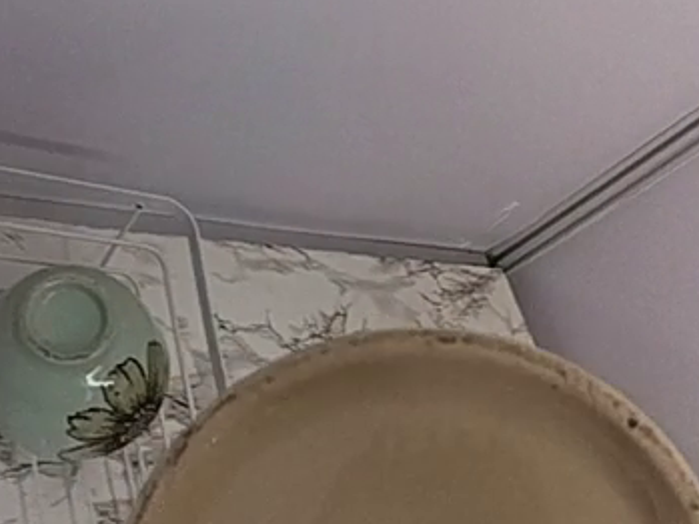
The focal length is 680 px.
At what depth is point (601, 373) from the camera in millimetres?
815

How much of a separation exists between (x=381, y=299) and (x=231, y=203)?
197 millimetres

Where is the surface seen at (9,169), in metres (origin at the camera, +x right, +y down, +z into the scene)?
(-0.238, -0.062, 0.429)

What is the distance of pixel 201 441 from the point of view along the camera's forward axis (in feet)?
0.251

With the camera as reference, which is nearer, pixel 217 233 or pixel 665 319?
pixel 217 233

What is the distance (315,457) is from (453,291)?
0.721m

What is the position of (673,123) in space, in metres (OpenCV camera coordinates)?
(0.380, -0.163, 0.720)

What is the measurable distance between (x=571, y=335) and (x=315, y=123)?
0.504m

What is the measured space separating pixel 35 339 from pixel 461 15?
347mm

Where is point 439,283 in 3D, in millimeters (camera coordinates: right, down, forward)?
(104, 24, 775)

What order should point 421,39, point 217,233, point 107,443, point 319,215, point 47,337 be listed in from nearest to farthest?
point 47,337 → point 107,443 → point 421,39 → point 217,233 → point 319,215

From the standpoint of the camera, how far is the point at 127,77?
1.324ft

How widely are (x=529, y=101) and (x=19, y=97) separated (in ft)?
1.393

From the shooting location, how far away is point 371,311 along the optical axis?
0.669m

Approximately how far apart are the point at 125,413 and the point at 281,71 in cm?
24.6

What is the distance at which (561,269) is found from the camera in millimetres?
868

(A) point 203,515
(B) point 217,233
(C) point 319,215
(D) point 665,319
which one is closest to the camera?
(A) point 203,515

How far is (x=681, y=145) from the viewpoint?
734mm

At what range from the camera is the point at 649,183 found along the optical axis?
78.0 centimetres

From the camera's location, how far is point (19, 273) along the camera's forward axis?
1.417 ft

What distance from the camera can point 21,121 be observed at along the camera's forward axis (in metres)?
0.398

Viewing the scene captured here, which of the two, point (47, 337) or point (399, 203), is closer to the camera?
point (47, 337)

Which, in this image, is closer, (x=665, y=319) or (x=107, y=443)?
(x=107, y=443)
